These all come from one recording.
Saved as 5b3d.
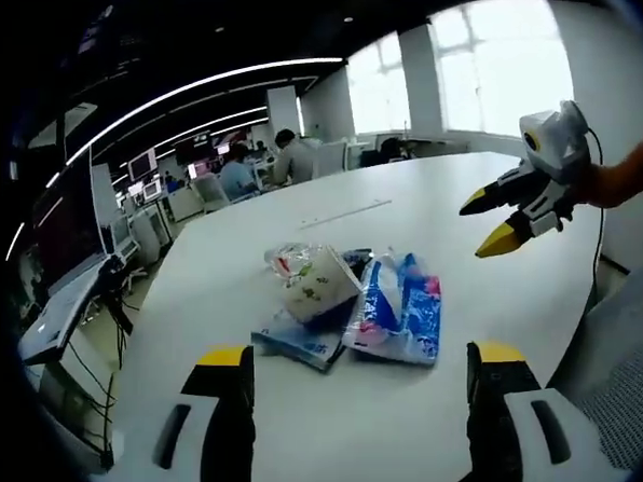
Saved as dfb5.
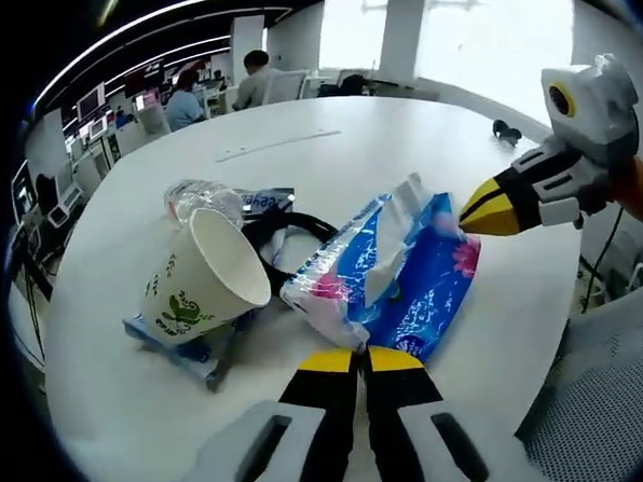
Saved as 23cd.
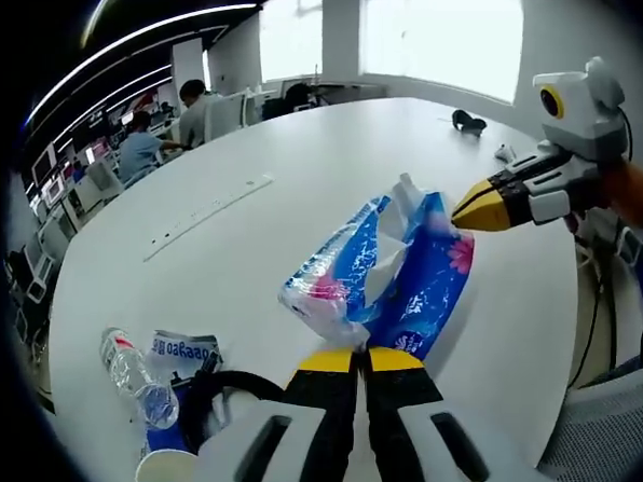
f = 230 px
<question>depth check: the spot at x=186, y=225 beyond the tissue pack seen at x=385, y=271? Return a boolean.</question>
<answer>True</answer>
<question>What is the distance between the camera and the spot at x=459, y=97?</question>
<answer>1.534 m.</answer>
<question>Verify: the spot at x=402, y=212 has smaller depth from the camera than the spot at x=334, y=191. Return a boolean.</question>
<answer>True</answer>
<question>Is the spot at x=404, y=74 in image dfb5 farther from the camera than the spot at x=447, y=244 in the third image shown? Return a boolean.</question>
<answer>True</answer>
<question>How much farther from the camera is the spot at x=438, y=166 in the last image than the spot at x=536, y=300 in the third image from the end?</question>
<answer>0.247 m.</answer>
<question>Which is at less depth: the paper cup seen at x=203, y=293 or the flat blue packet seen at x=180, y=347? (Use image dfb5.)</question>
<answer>The paper cup.</answer>
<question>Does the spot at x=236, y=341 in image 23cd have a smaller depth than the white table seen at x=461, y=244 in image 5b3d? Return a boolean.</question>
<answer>True</answer>
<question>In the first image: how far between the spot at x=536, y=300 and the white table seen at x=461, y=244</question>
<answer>0.190 m.</answer>
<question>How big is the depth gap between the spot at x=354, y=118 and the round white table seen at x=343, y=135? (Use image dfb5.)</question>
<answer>0.143 m.</answer>
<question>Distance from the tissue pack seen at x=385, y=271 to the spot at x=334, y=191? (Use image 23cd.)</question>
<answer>0.290 m.</answer>
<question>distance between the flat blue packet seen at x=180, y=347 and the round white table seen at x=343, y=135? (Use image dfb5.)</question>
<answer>0.509 m.</answer>
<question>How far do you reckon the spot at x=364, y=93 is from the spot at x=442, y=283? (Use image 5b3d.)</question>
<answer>4.554 m.</answer>
